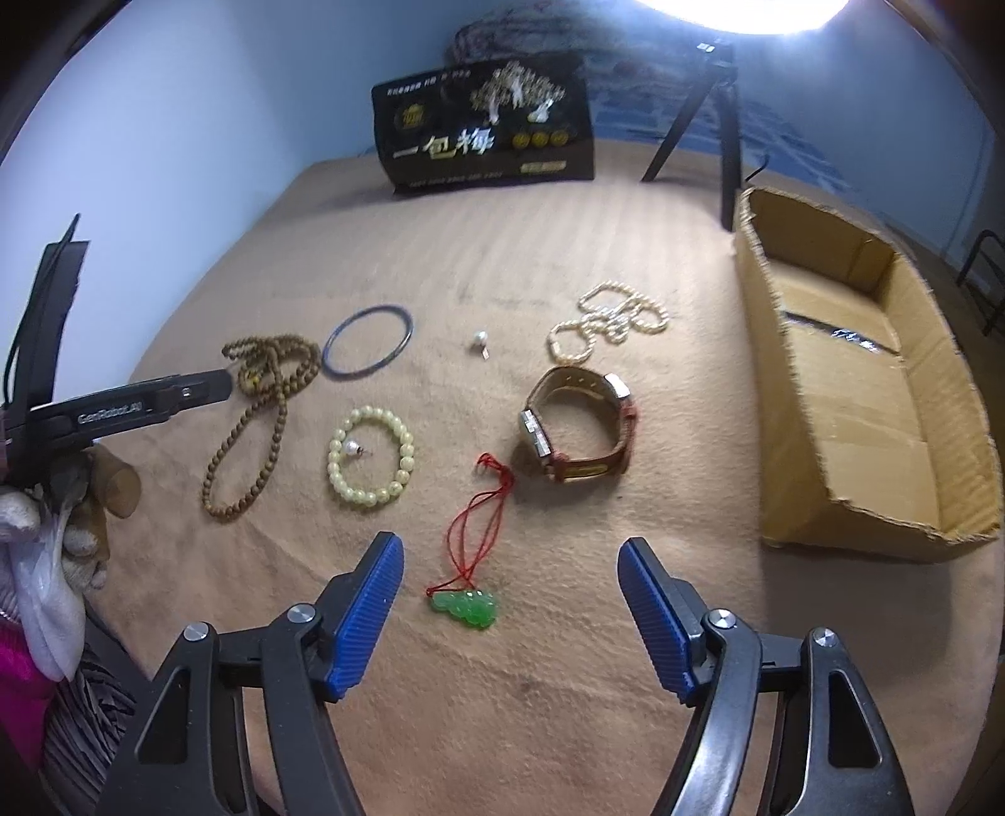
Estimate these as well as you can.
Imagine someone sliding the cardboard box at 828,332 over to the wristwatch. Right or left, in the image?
left

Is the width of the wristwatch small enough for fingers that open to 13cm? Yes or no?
Yes

